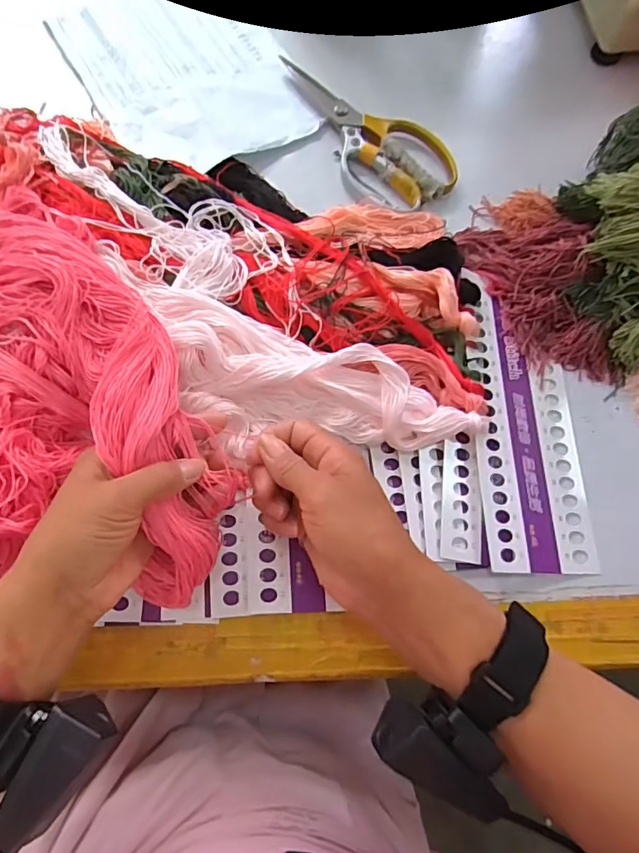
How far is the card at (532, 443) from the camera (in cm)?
37.8
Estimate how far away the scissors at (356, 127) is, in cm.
46.6
